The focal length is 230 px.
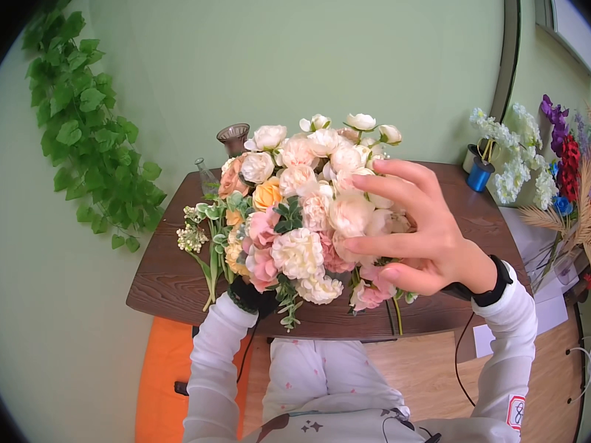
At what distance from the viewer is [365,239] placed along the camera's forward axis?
0.170 m

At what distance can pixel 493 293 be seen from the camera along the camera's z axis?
170 mm

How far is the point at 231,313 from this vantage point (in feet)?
1.049

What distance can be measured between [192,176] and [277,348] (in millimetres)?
732

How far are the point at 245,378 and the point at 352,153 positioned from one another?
1.149 metres

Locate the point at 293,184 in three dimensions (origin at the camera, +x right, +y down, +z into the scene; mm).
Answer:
(-2, -35, 216)

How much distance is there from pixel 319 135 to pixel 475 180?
68.3 centimetres

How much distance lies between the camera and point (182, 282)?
1.743 feet

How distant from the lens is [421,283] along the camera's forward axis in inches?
6.18

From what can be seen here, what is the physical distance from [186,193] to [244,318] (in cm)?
65.8

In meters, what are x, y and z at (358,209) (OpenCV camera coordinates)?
(0.053, -0.010, 0.187)

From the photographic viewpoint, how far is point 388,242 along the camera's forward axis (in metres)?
0.160

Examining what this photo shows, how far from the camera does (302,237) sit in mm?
186

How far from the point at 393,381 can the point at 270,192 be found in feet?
3.681

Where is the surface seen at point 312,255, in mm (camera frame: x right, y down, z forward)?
(14, 27, 183)

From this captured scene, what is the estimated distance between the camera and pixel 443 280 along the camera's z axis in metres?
0.159

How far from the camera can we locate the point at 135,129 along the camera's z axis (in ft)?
1.680
